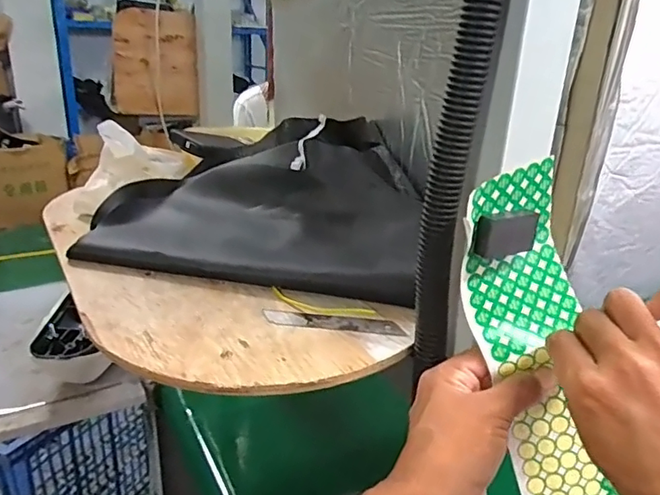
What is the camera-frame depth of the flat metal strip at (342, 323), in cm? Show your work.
Opposite edges: (263, 316), (403, 329)
True span parallel to the image plane ≈ 10.2 cm
Apparent span = √((403 − 263)² + (329 − 316)²) = 141 px
Focal length ≈ 530 px
Depth = focal length × true span ÷ apparent span = 530 × 10.2 ÷ 141 = 38.3 cm
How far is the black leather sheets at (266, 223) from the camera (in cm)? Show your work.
Opposite edges: (67, 250), (415, 300)
True span parallel to the image plane ≈ 33.1 cm
Apparent span = √((415 − 67)² + (300 − 250)²) = 352 px
Depth = focal length × true span ÷ apparent span = 530 × 33.1 ÷ 352 = 49.8 cm
